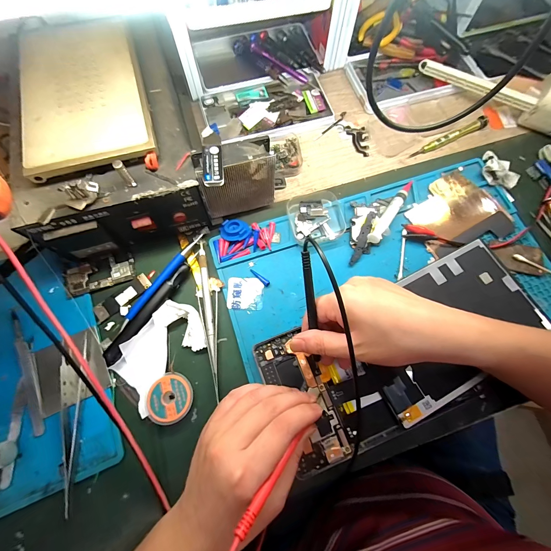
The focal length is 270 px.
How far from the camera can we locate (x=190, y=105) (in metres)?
0.38

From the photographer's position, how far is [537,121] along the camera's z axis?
0.36 meters

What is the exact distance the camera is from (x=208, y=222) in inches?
12.30

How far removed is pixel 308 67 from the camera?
0.39 m

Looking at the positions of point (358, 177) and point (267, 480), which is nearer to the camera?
point (267, 480)

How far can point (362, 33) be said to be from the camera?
1.276ft

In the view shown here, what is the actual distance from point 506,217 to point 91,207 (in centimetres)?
45.3

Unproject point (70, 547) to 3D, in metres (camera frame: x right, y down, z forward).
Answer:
(-0.176, 0.234, 0.231)

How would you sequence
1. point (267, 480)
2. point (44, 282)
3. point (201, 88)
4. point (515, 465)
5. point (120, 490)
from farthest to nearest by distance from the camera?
1. point (515, 465)
2. point (201, 88)
3. point (44, 282)
4. point (120, 490)
5. point (267, 480)

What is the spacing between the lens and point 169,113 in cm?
27.3

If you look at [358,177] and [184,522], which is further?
[358,177]

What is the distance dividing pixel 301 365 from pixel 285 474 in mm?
93

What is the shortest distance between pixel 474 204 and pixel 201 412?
1.308 ft

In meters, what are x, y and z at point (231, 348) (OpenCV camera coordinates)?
(-0.048, 0.078, 0.288)

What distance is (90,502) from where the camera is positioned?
24.0 cm

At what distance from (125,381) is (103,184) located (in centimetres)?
19.4

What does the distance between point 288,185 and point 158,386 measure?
0.909ft

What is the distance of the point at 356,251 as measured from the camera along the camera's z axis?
31.5 centimetres

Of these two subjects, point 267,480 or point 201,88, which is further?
point 201,88

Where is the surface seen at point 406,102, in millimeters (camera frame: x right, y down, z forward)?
(187, -247, 383)

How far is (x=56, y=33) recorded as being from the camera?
0.897 feet

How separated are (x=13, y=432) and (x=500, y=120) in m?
0.70

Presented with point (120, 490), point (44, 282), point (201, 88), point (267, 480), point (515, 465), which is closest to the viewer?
point (267, 480)
